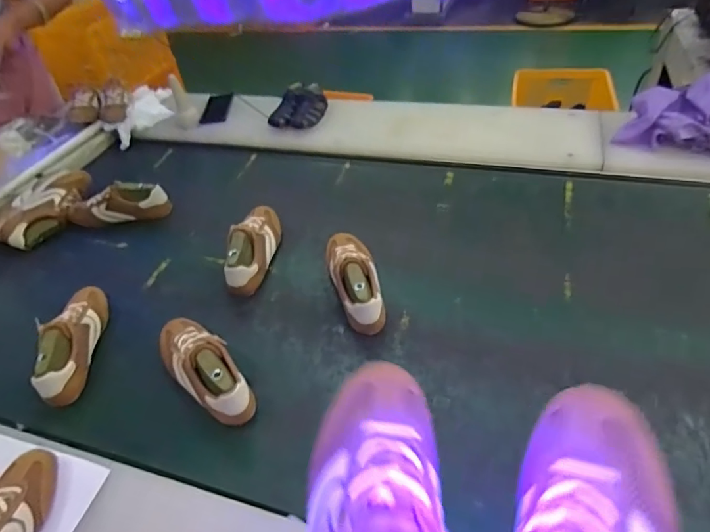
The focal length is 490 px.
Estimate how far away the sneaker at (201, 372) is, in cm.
77.0
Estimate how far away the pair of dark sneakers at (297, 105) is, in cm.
130.0
